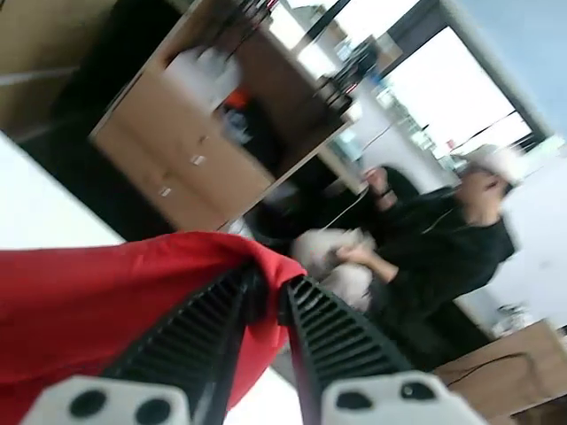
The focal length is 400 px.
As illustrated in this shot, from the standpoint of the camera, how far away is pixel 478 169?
1344 mm

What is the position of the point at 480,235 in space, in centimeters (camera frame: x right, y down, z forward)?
(64.9, 7.7, 137.9)

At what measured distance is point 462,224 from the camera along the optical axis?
141.8cm

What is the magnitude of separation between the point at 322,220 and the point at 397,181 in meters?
0.463

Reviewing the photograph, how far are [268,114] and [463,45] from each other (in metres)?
1.203

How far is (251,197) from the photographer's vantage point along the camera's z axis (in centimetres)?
154.2

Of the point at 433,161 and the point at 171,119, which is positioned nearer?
the point at 171,119

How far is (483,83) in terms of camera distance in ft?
7.238

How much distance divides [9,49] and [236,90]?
834 mm

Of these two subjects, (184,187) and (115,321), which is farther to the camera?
(184,187)

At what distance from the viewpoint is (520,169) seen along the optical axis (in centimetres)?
131.5

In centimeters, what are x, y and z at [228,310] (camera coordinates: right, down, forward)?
(-1.7, 2.6, 10.7)

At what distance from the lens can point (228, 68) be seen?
5.685 ft

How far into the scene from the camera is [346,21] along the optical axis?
7.060ft

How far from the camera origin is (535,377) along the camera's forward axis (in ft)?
4.898

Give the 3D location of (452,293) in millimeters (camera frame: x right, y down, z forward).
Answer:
(578, 292, 1446)

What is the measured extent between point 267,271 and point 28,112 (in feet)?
5.672

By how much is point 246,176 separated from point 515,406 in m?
1.309

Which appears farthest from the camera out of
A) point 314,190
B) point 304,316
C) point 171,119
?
point 314,190

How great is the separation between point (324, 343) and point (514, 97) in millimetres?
2502

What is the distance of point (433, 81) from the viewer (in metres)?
2.253

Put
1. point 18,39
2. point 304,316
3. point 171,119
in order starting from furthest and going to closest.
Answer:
1. point 171,119
2. point 18,39
3. point 304,316
